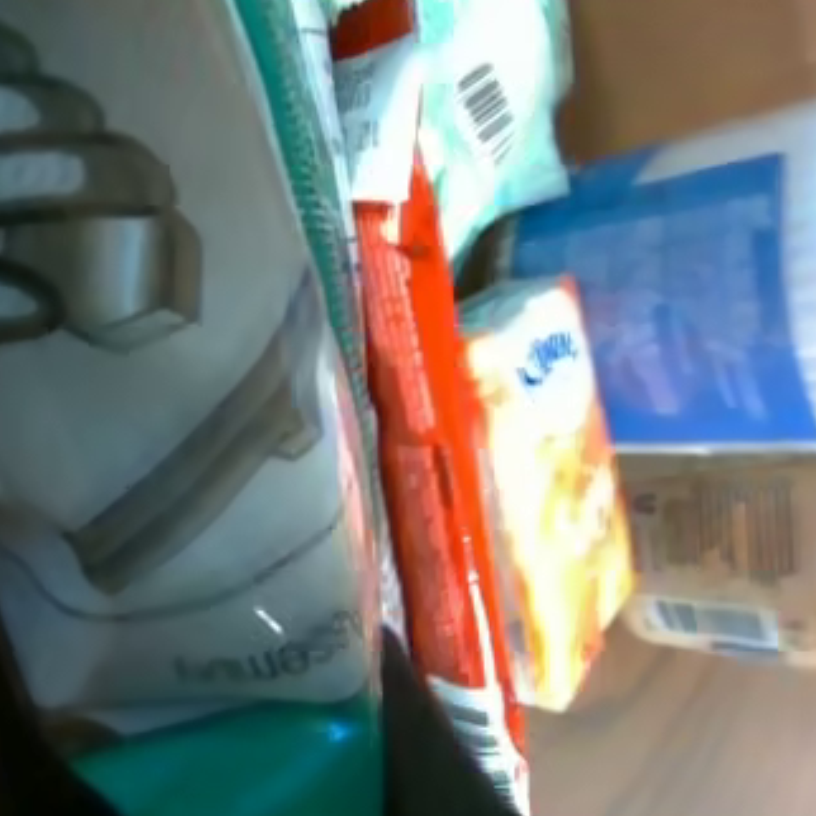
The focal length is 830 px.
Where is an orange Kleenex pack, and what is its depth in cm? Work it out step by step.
Location: (548, 444)
Edge pixels: (523, 281), (581, 682)
Size in the image = √((581 − 523)² + (682 − 281)²) = 405 px
True size ≈ 7.8 cm
Depth = focal length × true size / size in the image = 830 × 7.8 / 405 = 16.0 cm
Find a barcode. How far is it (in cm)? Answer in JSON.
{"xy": [485, 102], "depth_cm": 16.7}
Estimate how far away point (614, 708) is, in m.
0.234
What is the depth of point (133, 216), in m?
0.061
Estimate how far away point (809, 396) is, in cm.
15.3
